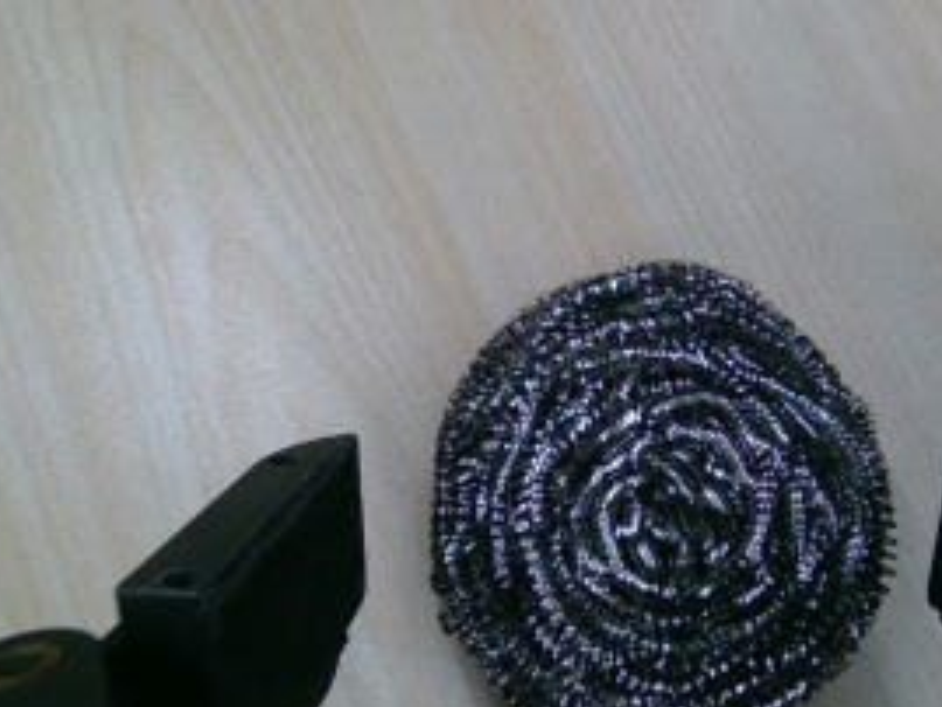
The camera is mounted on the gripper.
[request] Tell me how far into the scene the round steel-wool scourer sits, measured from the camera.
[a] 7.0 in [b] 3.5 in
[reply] [b]
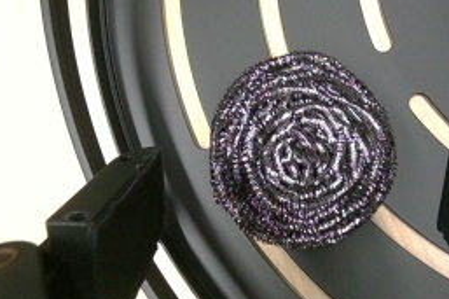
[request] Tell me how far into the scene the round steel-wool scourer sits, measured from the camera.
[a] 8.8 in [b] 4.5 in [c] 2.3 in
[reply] [b]
